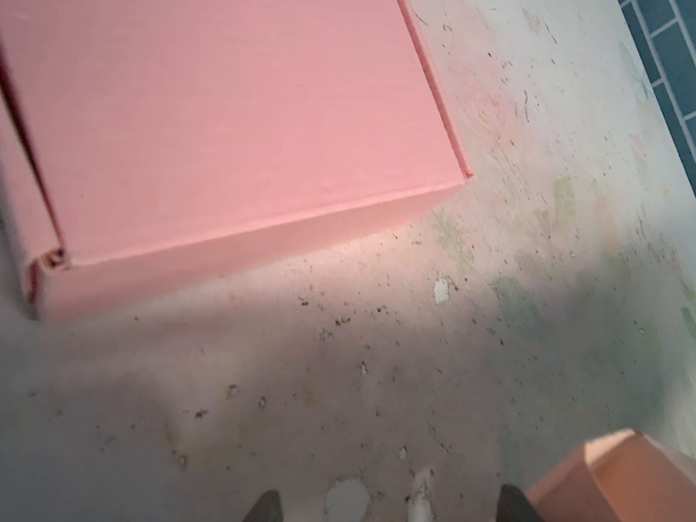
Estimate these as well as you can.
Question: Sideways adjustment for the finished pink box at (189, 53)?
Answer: 2.0 inches left to line up with the finished pink box at (189, 53).

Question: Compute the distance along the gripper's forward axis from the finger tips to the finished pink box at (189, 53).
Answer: The finished pink box at (189, 53) is 2.6 inches ahead.

